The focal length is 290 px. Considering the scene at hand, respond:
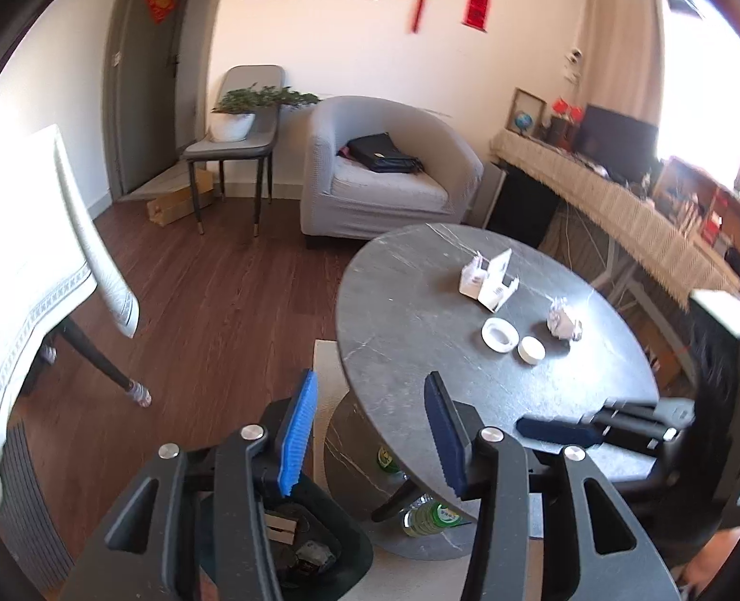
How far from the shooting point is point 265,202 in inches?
63.23

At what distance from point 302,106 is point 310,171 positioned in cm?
53.4

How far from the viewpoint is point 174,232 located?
1.247 metres

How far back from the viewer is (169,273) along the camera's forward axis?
1019 millimetres

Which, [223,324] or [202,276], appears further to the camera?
[202,276]

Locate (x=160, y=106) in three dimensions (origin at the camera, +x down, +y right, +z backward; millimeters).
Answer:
(-1630, -1749, -1552)

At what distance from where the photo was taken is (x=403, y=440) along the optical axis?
19.1 cm

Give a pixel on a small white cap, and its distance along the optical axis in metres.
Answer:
[531, 350], 0.271 metres

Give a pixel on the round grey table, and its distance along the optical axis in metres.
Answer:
[419, 321], 0.289 metres

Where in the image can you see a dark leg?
[100, 363]

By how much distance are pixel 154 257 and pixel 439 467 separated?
1416 millimetres

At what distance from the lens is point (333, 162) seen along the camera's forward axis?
0.999 metres

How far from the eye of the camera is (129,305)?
16.72 inches

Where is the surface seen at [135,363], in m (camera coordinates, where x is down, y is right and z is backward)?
(0.198, -0.744, -0.690)

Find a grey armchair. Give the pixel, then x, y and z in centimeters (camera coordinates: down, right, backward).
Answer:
(387, 179), at (-49.1, 7.0, -111.4)

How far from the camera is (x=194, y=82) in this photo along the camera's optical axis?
5.523ft

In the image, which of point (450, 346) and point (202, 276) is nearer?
point (450, 346)

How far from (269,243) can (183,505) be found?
4.402ft

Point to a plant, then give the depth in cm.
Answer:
(240, 131), 109.8 cm

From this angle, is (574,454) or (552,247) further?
(552,247)

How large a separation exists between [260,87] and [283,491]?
1.633 meters

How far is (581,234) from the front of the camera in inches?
53.67

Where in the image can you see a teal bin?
[319,555]
